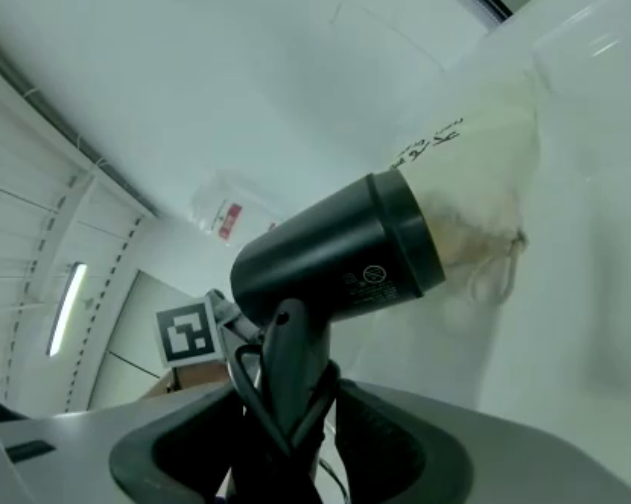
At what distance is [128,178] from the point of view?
2172 millimetres

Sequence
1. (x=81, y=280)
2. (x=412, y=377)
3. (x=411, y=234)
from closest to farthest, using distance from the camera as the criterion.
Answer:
(x=411, y=234), (x=412, y=377), (x=81, y=280)

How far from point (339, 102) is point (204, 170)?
2.978 ft

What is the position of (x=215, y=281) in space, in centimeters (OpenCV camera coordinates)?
(-175.4, 51.5, 375.8)

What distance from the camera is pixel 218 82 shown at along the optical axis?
49.8cm

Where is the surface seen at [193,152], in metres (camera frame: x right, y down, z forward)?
(-0.557, -0.477, 0.943)

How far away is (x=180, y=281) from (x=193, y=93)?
3.75m

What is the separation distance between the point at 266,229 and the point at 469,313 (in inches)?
44.02

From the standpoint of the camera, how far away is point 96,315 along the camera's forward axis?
2909 millimetres

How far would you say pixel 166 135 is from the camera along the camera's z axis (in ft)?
2.86

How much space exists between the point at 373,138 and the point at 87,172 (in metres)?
2.79

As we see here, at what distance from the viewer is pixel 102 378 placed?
2852 millimetres

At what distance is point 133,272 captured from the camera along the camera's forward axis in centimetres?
327.7

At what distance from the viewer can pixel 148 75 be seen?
0.52 meters

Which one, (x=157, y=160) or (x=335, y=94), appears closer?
(x=335, y=94)

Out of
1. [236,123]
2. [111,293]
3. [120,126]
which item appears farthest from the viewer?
[111,293]

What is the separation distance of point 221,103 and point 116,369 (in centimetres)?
488.7

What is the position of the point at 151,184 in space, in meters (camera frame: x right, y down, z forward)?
(-1.633, -0.711, 1.935)

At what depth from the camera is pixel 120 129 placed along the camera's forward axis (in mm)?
957

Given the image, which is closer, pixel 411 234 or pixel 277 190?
pixel 411 234

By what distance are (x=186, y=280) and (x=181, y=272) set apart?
158mm

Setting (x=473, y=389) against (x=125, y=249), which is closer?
(x=473, y=389)

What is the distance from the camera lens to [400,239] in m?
0.12
